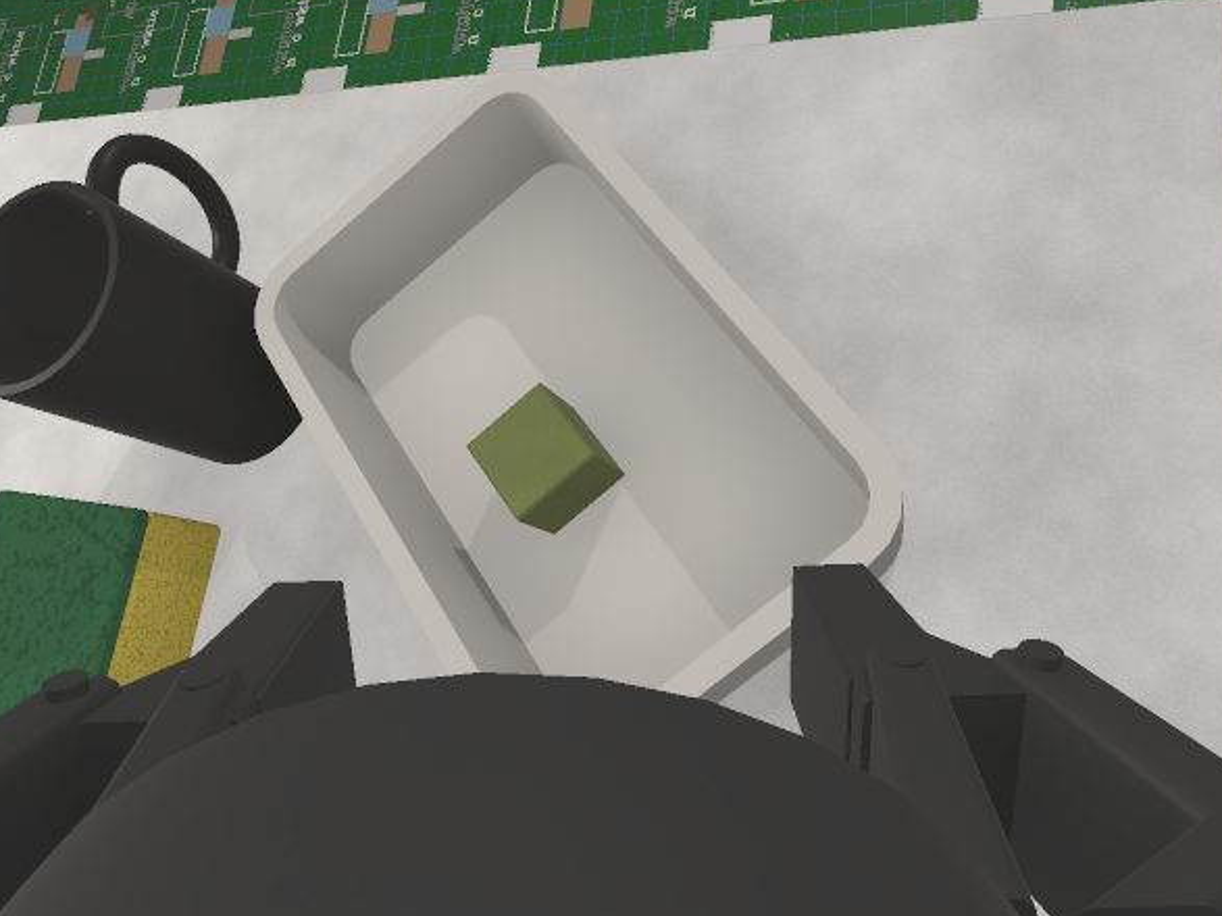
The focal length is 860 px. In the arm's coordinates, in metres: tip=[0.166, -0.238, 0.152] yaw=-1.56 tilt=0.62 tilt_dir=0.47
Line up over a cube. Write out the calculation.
Cube: at (544, 461)
Going straight down, the gripper lands at: (710, 650)
Offset right in the picture ≈ -0.050 m
Offset up in the picture ≈ 0.058 m
Picture right, in the arm's axes = (cos(yaw), sin(yaw)) = (cos(-1.56), sin(-1.56)) = (0.011, -1.000)
Picture up, in the arm's axes = (-sin(yaw), cos(yaw)) = (1.000, 0.011)
Move = offset right × picture right + offset up × picture up = -0.050 × (0.011, -1.000) + 0.058 × (1.000, 0.011) = (0.057, 0.051) m
Goal = tip + move = (0.166, -0.238) + (0.057, 0.051) = (0.223, -0.187) m
Length of the move = √(0.057² + 0.051²) = 0.076 m
Lined up already (within 0.02 m)? 0.076 ≥ 0.02, so no
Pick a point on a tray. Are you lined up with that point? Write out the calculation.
Tray: at (638, 359)
Going straight down, the gripper lands at: (710, 650)
Offset right in the picture ≈ -0.029 m
Offset up in the picture ≈ 0.097 m
Picture right, in the arm's axes = (cos(yaw), sin(yaw)) = (cos(-1.56), sin(-1.56)) = (0.011, -1.000)
Picture up, in the arm's axes = (-sin(yaw), cos(yaw)) = (1.000, 0.011)
Move = offset right × picture right + offset up × picture up = -0.029 × (0.011, -1.000) + 0.097 × (1.000, 0.011) = (0.097, 0.030) m
Goal = tip + move = (0.166, -0.238) + (0.097, 0.030) = (0.263, -0.208) m
Length of the move = √(0.097² + 0.030²) = 0.102 m
Lined up (within 0.02 m)? 0.102 ≥ 0.02, so no
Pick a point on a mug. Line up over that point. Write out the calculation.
Mug: at (146, 325)
Going straight down, the gripper lands at: (710, 650)
Offset right in the picture ≈ -0.162 m
Offset up in the picture ≈ 0.101 m
Picture right, in the arm's axes = (cos(yaw), sin(yaw)) = (cos(-1.56), sin(-1.56)) = (0.011, -1.000)
Picture up, in the arm's axes = (-sin(yaw), cos(yaw)) = (1.000, 0.011)
Move = offset right × picture right + offset up × picture up = -0.162 × (0.011, -1.000) + 0.101 × (1.000, 0.011) = (0.099, 0.163) m
Goal = tip + move = (0.166, -0.238) + (0.099, 0.163) = (0.265, -0.075) m
Length of the move = √(0.099² + 0.163²) = 0.191 m
Lined up already (within 0.02 m)? 0.191 ≥ 0.02, so no
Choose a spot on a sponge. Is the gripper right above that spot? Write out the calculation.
Sponge: at (73, 600)
Going straight down, the gripper lands at: (710, 650)
Offset right in the picture ≈ -0.222 m
Offset up in the picture ≈ 0.024 m
Picture right, in the arm's axes = (cos(yaw), sin(yaw)) = (cos(-1.56), sin(-1.56)) = (0.011, -1.000)
Picture up, in the arm's axes = (-sin(yaw), cos(yaw)) = (1.000, 0.011)
Move = offset right × picture right + offset up × picture up = -0.222 × (0.011, -1.000) + 0.024 × (1.000, 0.011) = (0.022, 0.222) m
Goal = tip + move = (0.166, -0.238) + (0.022, 0.222) = (0.188, -0.016) m
Length of the move = √(0.022² + 0.222²) = 0.223 m
Lined up (within 0.02 m)? 0.223 ≥ 0.02, so no
